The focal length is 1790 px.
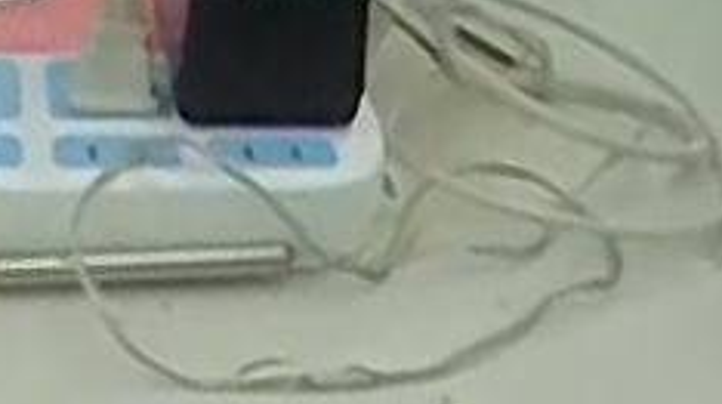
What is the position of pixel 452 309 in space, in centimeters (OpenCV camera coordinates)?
(2.4, 2.9, 48.5)

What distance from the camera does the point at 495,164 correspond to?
1.756 ft

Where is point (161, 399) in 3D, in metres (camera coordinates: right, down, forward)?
(-0.049, 0.048, 0.438)

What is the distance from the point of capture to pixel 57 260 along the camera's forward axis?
459 millimetres

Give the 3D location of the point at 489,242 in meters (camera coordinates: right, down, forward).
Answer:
(0.035, 0.011, 0.501)

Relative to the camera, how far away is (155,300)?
0.466 meters

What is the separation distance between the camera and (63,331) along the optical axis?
1.461 feet

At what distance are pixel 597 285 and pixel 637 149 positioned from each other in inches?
2.21

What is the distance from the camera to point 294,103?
1.666 feet

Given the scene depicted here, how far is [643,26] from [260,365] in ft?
1.200

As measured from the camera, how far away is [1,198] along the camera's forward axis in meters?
0.463

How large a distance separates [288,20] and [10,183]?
3.56 inches

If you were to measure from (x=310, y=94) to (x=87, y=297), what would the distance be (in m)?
0.095

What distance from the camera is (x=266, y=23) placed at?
1.633 ft

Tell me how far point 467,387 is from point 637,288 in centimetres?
6.4

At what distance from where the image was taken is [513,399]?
0.449m

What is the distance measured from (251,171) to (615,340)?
106mm

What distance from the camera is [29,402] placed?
1.405 feet
